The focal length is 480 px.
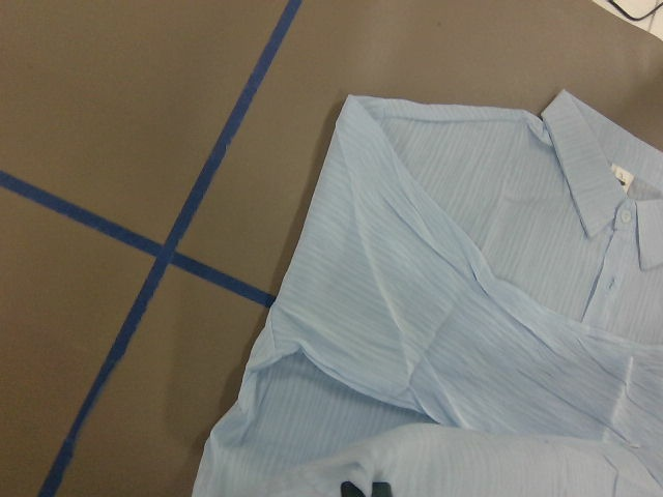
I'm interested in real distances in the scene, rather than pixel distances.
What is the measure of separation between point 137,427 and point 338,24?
35.1 cm

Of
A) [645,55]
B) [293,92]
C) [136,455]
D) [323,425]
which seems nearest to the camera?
[136,455]

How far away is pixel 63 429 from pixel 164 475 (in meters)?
0.073

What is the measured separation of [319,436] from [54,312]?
20.6cm

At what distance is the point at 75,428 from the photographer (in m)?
0.321

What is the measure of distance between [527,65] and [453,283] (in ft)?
0.729

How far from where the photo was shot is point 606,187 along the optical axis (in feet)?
1.489

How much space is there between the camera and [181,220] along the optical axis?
355 millimetres

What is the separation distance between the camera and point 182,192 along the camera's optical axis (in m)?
0.358

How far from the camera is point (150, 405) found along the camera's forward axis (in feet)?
1.096

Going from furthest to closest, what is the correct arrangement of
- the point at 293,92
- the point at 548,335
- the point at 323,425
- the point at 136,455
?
the point at 548,335
the point at 293,92
the point at 323,425
the point at 136,455

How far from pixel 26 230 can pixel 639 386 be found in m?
0.516

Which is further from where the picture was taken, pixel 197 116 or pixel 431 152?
pixel 431 152

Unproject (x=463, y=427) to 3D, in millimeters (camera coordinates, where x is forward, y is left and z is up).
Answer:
(381, -104, -139)

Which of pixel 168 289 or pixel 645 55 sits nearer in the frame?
pixel 168 289

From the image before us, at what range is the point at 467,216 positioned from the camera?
0.413 metres

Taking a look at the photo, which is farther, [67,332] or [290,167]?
[290,167]

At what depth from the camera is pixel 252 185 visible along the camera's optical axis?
14.62 inches

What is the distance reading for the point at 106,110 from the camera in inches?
13.87

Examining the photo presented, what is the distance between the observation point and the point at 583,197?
446 mm

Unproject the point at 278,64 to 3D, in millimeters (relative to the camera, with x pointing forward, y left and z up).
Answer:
(390, 43, 151)

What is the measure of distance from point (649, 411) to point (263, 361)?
13.78 inches

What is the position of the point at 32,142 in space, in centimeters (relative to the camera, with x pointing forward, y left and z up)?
(33.7, 21.0, 7.7)
